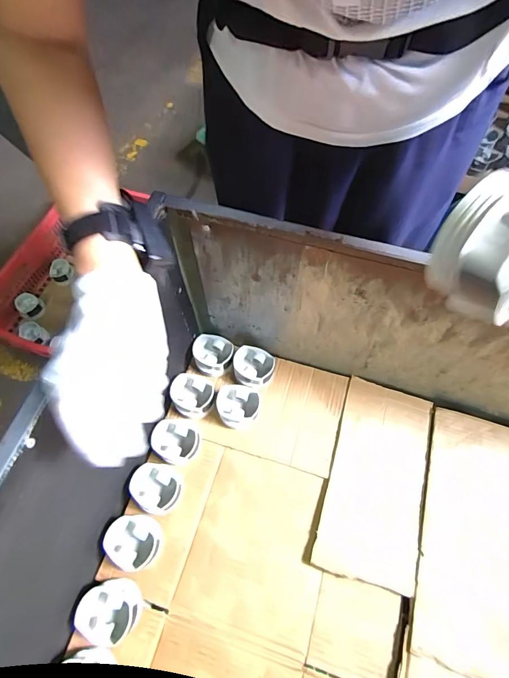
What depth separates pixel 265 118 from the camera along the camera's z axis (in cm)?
40.0

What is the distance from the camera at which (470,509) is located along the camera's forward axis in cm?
60.7

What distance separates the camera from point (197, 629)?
53.2 centimetres

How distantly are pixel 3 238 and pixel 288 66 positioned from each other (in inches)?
64.90

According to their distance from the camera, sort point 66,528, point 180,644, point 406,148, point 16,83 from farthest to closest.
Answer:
1. point 180,644
2. point 66,528
3. point 406,148
4. point 16,83

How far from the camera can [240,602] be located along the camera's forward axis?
1.800ft

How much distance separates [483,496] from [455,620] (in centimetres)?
19.1

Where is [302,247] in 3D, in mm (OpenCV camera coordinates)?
(59, -112, 452)

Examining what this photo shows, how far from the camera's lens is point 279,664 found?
51.8 cm

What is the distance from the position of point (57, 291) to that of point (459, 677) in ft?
4.259

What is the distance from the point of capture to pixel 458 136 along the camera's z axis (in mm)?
427

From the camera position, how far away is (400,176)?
0.446 m

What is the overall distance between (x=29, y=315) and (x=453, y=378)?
1155mm

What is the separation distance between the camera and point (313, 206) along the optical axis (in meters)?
0.509

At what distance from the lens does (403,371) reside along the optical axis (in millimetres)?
646

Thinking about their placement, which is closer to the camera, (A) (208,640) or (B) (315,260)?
(B) (315,260)

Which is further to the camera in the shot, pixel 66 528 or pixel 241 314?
pixel 241 314

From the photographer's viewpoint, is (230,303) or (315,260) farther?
(230,303)

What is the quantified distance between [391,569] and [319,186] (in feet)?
1.892

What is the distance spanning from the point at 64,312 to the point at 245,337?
0.725 metres

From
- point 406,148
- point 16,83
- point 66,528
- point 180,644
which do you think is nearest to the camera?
point 16,83

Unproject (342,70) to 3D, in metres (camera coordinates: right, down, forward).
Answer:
(0.076, -0.232, 0.317)

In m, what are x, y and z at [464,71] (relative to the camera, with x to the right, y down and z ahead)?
(0.189, -0.241, 0.332)
